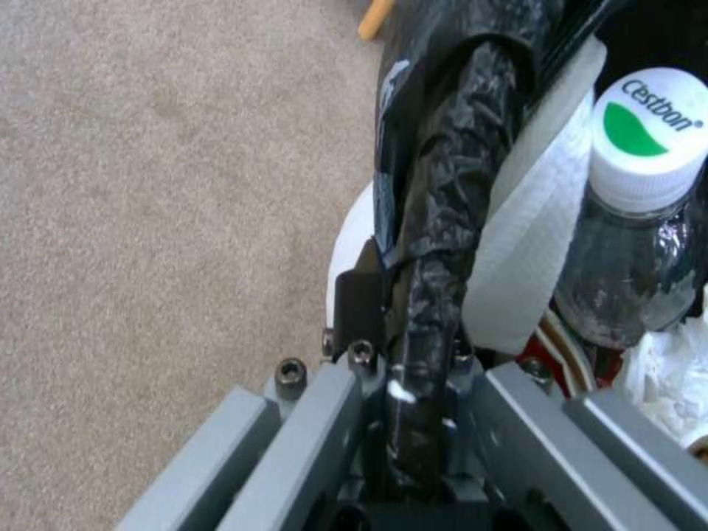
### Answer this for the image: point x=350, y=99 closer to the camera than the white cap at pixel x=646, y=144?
nope

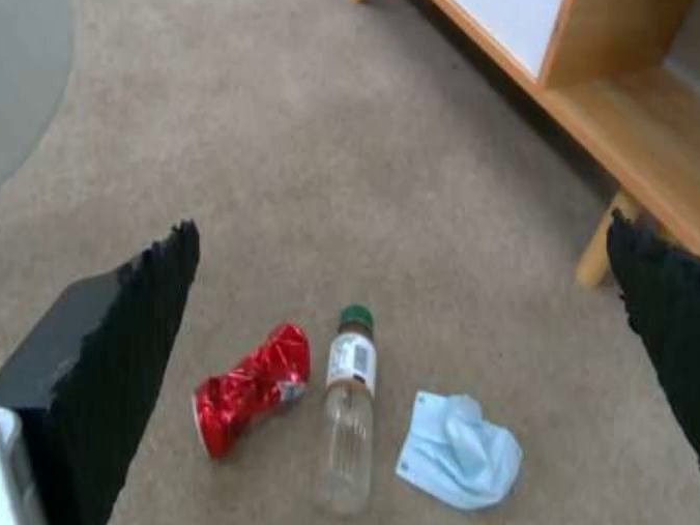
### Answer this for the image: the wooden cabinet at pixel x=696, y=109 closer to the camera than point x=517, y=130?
yep

